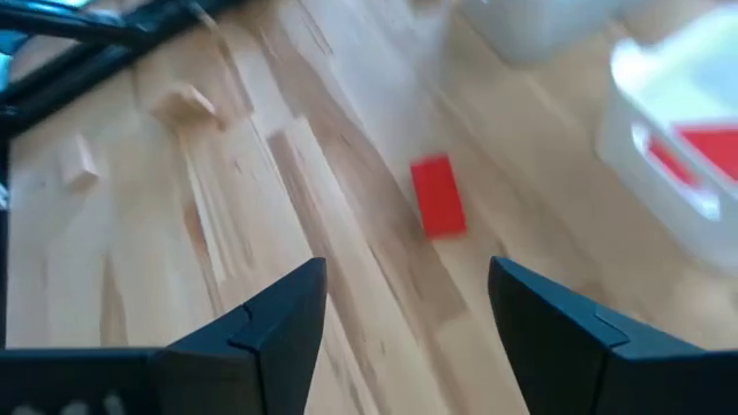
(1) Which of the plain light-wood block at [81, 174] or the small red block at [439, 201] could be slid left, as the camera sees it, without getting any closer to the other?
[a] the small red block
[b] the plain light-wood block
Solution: b
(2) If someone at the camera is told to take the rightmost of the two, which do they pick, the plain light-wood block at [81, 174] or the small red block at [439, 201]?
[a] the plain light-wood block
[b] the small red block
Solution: b
